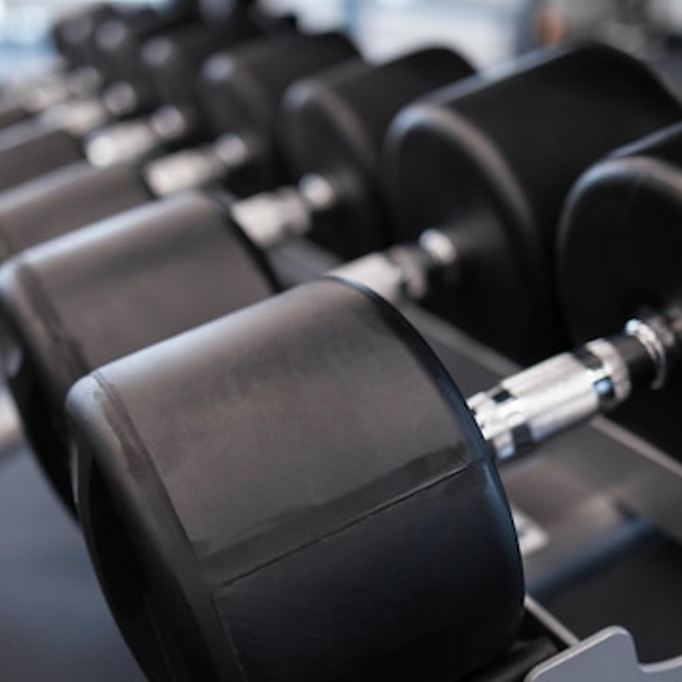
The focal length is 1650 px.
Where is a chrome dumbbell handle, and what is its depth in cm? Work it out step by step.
Position in the image: (573, 387)
Edge pixels: (482, 430), (675, 336)
Apparent size = sqrt((675 - 482)**2 + (430 - 336)**2) = 215 px
True size ~ 9.1 cm
Depth = focal length * true size / apparent size = 1650 * 9.1 / 215 = 69.8 cm
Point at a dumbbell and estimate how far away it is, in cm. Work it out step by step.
Position in the image: (228, 262)
Edge pixels: (0, 347), (677, 103)
Apparent size = sqrt((677 - 0)**2 + (347 - 103)**2) = 720 px
True size ~ 35.0 cm
Depth = focal length * true size / apparent size = 1650 * 35.0 / 720 = 80.2 cm
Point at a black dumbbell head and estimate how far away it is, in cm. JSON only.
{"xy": [296, 523], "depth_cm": 59.3}
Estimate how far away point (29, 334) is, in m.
0.747
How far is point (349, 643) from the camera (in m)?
0.596
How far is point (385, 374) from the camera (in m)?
0.616
